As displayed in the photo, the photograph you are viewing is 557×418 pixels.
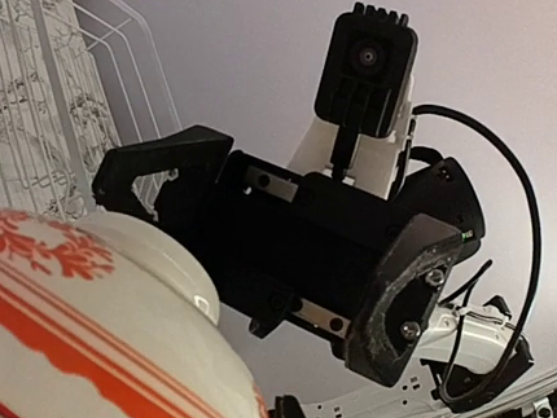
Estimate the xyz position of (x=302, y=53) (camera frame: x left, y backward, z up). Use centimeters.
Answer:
(-3.9, -65.9, 24.4)

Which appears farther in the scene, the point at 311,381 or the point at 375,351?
the point at 311,381

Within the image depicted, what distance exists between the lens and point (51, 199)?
43.1 centimetres

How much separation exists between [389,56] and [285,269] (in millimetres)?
99

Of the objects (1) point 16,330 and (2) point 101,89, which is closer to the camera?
(1) point 16,330

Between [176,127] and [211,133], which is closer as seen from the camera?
[211,133]

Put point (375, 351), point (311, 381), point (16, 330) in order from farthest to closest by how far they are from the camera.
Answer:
point (311, 381) → point (375, 351) → point (16, 330)

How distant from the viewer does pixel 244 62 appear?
0.667 metres

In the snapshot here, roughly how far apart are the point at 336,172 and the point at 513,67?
62.0cm

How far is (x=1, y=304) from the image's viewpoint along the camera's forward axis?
4.5cm

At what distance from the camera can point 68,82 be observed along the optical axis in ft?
1.773

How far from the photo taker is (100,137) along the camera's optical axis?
59.4cm

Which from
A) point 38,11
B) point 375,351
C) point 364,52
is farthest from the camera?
point 38,11

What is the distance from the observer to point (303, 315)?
0.184 meters

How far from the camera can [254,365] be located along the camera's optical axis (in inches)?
30.42

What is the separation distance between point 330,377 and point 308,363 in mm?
52

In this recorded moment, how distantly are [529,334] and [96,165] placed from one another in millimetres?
820

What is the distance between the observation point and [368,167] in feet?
0.644

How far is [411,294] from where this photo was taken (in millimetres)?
153

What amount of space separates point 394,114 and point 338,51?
1.39 inches

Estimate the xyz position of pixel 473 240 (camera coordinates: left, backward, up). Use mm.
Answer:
(-116, -243, -19)

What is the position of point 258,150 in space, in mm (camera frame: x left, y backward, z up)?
(32, -694, 93)

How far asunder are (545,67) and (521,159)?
0.554ft
